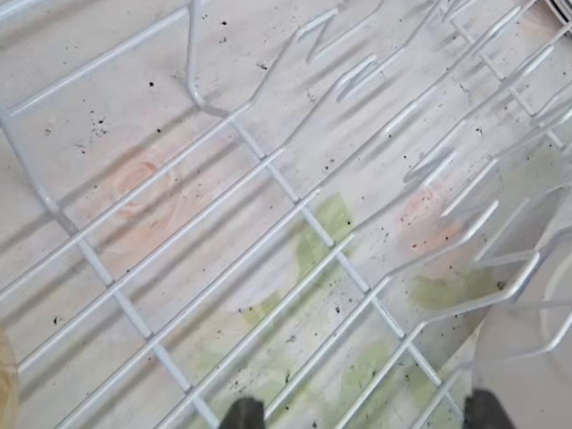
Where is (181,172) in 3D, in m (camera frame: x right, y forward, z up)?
(-0.049, 0.304, 0.022)

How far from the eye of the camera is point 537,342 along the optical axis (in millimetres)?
267

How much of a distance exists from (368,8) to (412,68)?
44 mm

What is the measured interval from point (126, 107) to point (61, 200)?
0.05 metres

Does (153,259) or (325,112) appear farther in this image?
(325,112)

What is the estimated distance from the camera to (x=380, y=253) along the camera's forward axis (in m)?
0.32

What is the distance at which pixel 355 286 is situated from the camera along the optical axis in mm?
313

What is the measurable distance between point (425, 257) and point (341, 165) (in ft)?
0.21

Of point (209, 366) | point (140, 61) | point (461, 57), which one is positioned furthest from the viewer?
point (461, 57)

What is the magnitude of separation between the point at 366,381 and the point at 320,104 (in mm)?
132

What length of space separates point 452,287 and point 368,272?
0.05 meters

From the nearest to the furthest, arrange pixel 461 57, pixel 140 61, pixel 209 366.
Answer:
pixel 209 366, pixel 140 61, pixel 461 57

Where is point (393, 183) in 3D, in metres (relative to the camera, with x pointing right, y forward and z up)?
(0.060, 0.330, 0.018)

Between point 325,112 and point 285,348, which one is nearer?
point 285,348

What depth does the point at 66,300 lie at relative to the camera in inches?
11.12

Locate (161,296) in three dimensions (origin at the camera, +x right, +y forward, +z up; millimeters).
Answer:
(-53, 291, -31)

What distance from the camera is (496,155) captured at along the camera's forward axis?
35.0 centimetres

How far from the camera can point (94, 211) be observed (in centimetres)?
29.2

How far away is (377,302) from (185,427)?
9.8cm

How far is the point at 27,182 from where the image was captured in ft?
0.95

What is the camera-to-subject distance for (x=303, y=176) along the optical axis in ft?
1.05

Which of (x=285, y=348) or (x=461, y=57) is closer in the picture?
(x=285, y=348)

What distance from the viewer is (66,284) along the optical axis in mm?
284
